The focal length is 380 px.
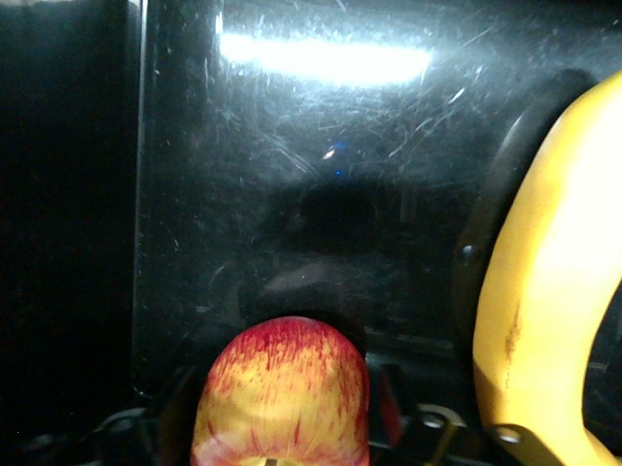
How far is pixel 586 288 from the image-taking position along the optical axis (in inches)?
4.90

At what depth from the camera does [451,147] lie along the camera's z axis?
15.1 centimetres

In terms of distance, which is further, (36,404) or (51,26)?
(36,404)

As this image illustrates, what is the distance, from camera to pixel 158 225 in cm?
17.2

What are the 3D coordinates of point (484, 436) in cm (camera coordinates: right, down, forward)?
(4.9, 5.7, 10.7)

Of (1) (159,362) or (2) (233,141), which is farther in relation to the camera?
(1) (159,362)

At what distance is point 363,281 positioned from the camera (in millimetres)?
170

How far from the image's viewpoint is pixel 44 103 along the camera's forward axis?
0.117m

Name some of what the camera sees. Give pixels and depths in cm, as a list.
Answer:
- glossy box floor (292, 146): 15.7 cm
- banana (553, 281): 12.6 cm

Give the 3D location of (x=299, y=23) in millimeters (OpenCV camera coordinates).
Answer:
(-5, -82, 143)

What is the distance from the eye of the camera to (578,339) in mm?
130

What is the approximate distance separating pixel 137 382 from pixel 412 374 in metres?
0.141

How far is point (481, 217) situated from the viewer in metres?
0.157

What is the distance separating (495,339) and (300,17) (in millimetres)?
143

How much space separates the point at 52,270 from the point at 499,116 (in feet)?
0.576

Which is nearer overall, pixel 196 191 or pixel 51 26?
pixel 51 26

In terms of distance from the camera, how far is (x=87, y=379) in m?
0.162

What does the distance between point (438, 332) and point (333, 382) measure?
6.7 cm
